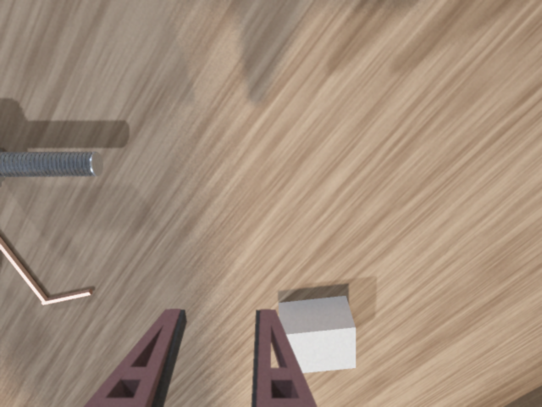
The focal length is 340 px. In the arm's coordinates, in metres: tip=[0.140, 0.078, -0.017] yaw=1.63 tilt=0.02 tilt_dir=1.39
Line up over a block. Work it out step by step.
Block: at (320, 332)
Spot straight below the gripper: (238, 188)
Error right in the picture ≈ 0.040 m
Error up in the picture ≈ -0.068 m
Picture right, in the arm's axes = (cos(yaw), sin(yaw)) = (cos(1.63), sin(1.63)) = (-0.059, 0.998)
Picture up, in the arm's axes = (-sin(yaw), cos(yaw)) = (-0.998, -0.059)
Move = error right × picture right + error up × picture up = 0.040 × (-0.059, 0.998) + (-0.068) × (-0.998, -0.059) = (0.066, 0.044) m
Target = tip + move = (0.140, 0.078) + (0.066, 0.044) = (0.206, 0.122) m
Length of the move = √(0.066² + 0.044²) = 0.079 m
Lined up already (within 0.02 m)? 0.079 ≥ 0.02, so no
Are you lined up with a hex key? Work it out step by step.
Hex key: at (33, 281)
Spot straight below the gripper: (238, 188)
Error right in the picture ≈ -0.106 m
Error up in the picture ≈ -0.053 m
Picture right, in the arm's axes = (cos(yaw), sin(yaw)) = (cos(1.63), sin(1.63)) = (-0.059, 0.998)
Picture up, in the arm's axes = (-sin(yaw), cos(yaw)) = (-0.998, -0.059)
Move = error right × picture right + error up × picture up = -0.106 × (-0.059, 0.998) + (-0.053) × (-0.998, -0.059) = (0.059, -0.103) m
Target = tip + move = (0.140, 0.078) + (0.059, -0.103) = (0.199, -0.025) m
Length of the move = √(0.059² + (-0.103)²) = 0.119 m
Lined up (within 0.02 m)? 0.119 ≥ 0.02, so no
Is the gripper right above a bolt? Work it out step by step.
Bolt: at (50, 164)
Spot straight below the gripper: (238, 188)
Error right in the picture ≈ -0.070 m
Error up in the picture ≈ 0.017 m
Picture right, in the arm's axes = (cos(yaw), sin(yaw)) = (cos(1.63), sin(1.63)) = (-0.059, 0.998)
Picture up, in the arm's axes = (-sin(yaw), cos(yaw)) = (-0.998, -0.059)
Move = error right × picture right + error up × picture up = -0.070 × (-0.059, 0.998) + 0.017 × (-0.998, -0.059) = (-0.013, -0.071) m
Target = tip + move = (0.140, 0.078) + (-0.013, -0.071) = (0.127, 0.007) m
Length of the move = √((-0.013)² + (-0.071)²) = 0.072 m
Lined up (within 0.02 m)? 0.072 ≥ 0.02, so no
